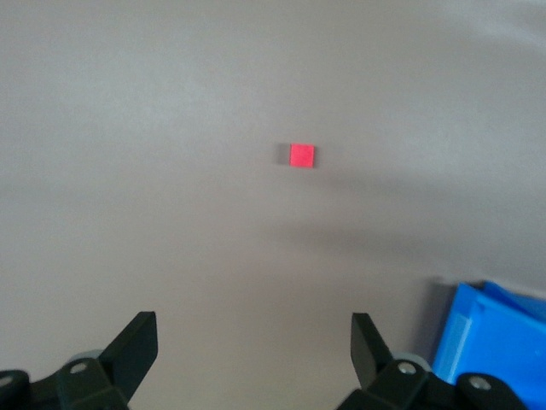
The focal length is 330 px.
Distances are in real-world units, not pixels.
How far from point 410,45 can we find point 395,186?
22.0 cm

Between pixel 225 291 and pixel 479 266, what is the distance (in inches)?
17.60

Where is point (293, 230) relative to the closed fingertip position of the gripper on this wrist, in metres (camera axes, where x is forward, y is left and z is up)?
(0.399, -0.040, 0.026)

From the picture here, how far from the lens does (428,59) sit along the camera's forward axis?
51.3 cm

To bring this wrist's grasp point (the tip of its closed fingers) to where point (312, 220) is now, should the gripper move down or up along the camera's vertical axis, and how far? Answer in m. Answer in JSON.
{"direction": "up", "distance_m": 0.042}

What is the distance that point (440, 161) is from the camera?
0.542 m

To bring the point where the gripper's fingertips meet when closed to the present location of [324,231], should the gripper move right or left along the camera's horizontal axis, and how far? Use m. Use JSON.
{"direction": "right", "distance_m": 0.094}

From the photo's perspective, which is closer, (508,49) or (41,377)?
(508,49)

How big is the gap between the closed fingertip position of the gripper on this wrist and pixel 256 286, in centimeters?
42.5

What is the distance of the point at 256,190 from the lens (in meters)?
0.552

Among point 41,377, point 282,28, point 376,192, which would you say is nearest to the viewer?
point 282,28

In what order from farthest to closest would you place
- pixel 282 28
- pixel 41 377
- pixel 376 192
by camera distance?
pixel 41 377 → pixel 376 192 → pixel 282 28

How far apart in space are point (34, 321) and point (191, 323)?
287mm

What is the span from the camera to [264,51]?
0.510m

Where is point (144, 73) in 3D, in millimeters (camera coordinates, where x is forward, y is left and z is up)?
(516, 206, 213)

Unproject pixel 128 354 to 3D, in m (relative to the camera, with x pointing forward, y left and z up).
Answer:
(0.122, 0.055, -0.054)

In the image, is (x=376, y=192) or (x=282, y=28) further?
(x=376, y=192)

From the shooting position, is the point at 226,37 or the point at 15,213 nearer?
the point at 226,37

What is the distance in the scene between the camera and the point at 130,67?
0.515 m

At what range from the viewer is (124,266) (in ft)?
1.892

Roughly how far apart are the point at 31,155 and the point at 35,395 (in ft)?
1.868

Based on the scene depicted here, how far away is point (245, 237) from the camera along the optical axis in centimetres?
56.6

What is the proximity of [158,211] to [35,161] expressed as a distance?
0.216 m

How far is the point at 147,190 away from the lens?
1.808ft

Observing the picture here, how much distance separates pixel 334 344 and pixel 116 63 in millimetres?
602

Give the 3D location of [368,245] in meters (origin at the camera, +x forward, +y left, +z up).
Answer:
(0.568, -0.160, -0.063)

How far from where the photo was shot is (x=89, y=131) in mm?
533
